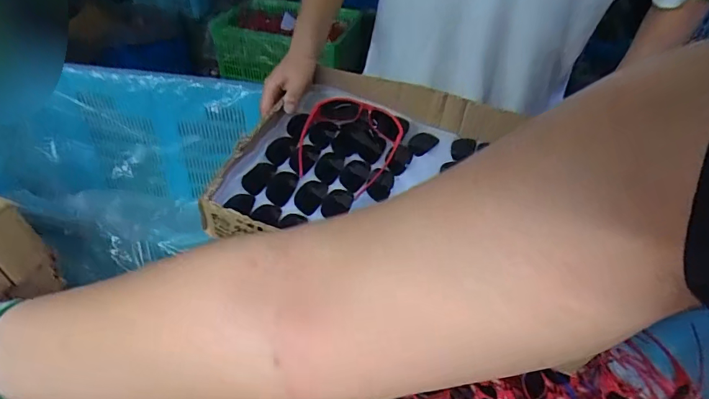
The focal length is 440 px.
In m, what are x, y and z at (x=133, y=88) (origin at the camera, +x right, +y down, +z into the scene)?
(-0.483, -0.242, 0.971)

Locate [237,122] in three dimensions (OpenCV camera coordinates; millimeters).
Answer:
(-268, -175, 1018)

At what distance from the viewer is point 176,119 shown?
1.008 meters

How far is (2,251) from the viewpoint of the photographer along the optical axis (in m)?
0.431

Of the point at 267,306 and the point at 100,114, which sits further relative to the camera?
the point at 100,114

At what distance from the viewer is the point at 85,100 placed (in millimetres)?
986

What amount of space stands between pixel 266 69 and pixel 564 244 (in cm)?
219.9

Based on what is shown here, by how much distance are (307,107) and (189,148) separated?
0.528 meters

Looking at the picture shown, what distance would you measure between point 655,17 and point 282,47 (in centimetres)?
168.7

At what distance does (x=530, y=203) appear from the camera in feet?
0.637

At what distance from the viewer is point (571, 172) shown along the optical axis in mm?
190

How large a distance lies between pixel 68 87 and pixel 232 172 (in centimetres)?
70.5

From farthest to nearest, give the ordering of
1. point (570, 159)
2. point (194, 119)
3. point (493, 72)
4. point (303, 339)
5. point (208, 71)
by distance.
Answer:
point (208, 71), point (194, 119), point (493, 72), point (303, 339), point (570, 159)

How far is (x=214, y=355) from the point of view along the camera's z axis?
23.7 cm

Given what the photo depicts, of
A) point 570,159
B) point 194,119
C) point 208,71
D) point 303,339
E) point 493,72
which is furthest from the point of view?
point 208,71

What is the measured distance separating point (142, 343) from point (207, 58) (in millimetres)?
2089

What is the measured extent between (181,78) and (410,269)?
89.0 cm

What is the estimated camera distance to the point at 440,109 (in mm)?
638

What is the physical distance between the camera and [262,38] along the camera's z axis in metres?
1.919

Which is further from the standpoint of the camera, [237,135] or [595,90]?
[237,135]

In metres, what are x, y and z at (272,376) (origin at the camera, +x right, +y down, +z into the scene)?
(-0.042, 0.092, 0.231)

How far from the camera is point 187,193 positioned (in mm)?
1119

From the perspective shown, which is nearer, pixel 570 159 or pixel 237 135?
pixel 570 159
